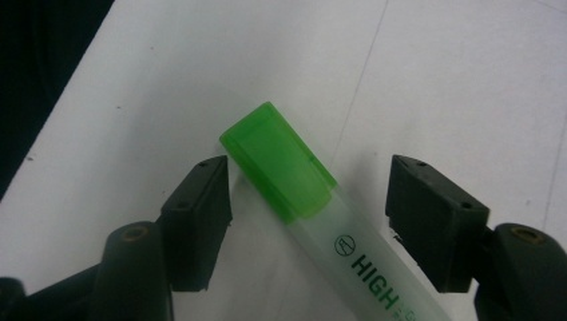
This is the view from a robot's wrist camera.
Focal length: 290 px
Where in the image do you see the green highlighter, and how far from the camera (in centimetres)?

column 314, row 207, 10.1 cm

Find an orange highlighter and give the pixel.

I can't see the orange highlighter here.

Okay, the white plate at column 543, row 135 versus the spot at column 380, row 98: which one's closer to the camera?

I'd need a view that shows the white plate, and this one doesn't.

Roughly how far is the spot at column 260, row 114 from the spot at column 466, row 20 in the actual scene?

~10.7 cm

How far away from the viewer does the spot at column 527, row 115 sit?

~12.7 cm

